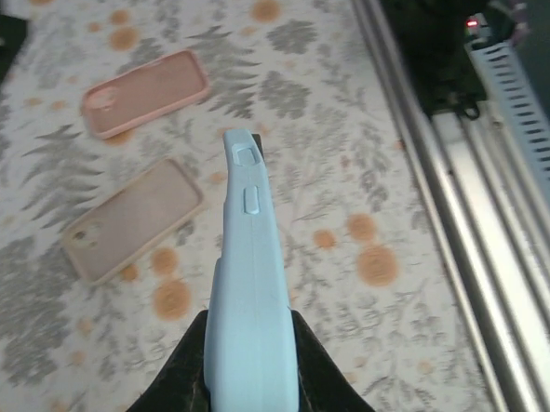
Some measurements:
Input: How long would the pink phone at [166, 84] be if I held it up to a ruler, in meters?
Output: 0.158 m
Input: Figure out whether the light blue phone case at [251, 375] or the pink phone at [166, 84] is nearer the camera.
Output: the light blue phone case
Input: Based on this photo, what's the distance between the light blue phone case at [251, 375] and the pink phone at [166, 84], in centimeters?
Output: 47.4 cm
